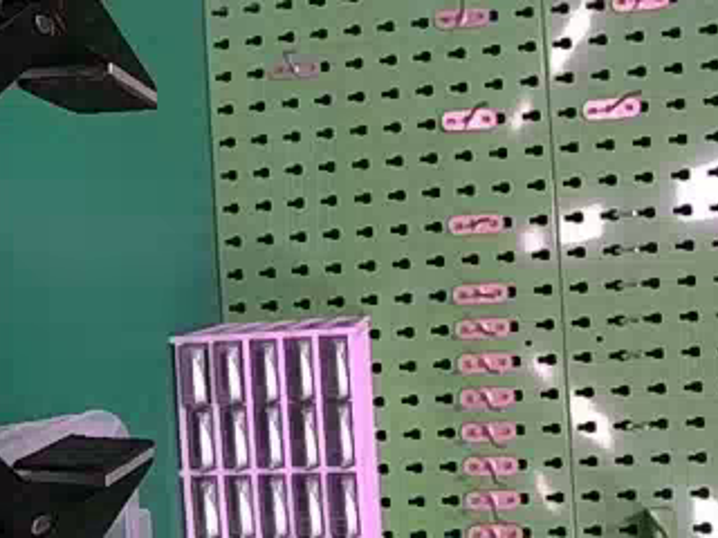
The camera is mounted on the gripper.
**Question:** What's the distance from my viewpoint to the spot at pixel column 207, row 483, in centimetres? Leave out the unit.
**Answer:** 58.1

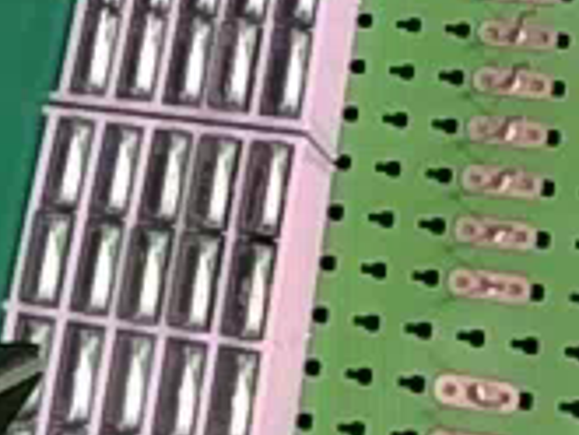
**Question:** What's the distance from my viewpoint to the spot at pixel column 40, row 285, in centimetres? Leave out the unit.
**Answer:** 63.2

